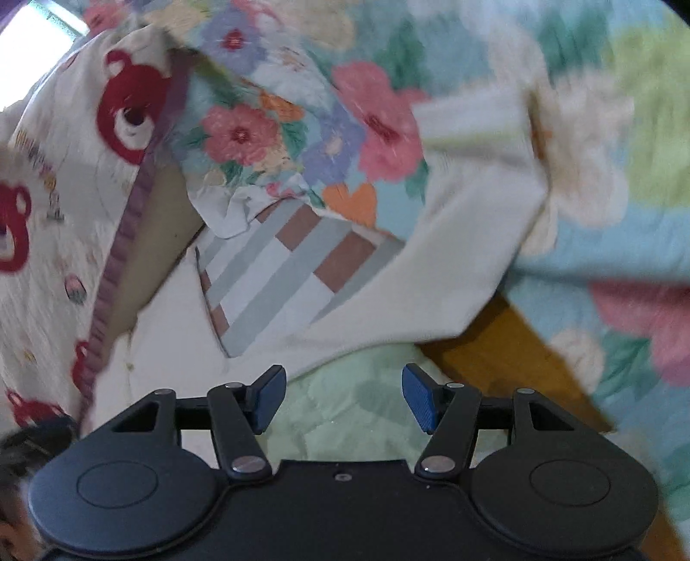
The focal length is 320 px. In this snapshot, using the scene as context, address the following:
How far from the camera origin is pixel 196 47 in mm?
399

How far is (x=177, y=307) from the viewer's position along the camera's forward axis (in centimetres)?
54.6

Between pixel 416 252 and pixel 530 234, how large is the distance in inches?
3.33

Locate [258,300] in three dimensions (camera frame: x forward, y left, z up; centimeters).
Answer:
(39.7, 10.4, -1.1)

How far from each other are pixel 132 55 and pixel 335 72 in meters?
0.47

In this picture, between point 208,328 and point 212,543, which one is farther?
point 208,328

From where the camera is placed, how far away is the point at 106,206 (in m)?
0.52

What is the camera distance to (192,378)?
40.3 centimetres

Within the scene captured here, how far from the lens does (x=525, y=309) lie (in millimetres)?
191

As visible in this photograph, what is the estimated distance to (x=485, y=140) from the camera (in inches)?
7.11

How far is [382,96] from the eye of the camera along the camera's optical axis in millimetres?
236

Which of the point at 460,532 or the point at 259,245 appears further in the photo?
the point at 259,245

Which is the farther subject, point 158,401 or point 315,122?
point 315,122

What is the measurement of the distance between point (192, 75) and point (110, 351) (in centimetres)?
70.3

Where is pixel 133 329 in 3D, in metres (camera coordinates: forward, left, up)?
(0.689, 0.530, -0.094)

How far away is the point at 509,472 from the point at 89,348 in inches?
36.64

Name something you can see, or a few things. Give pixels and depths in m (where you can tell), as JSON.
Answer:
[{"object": "sleeve", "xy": [453, 268], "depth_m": 0.209}, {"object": "pale green cloth", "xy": [345, 389]}]

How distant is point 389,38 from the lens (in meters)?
0.19
